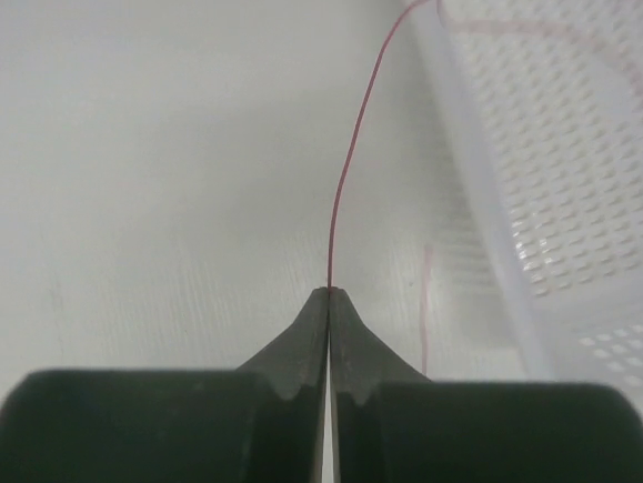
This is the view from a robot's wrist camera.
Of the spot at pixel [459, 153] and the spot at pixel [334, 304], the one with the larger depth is the spot at pixel [459, 153].
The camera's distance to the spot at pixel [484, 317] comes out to 34.7 cm.
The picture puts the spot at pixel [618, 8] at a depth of 32.9 cm.
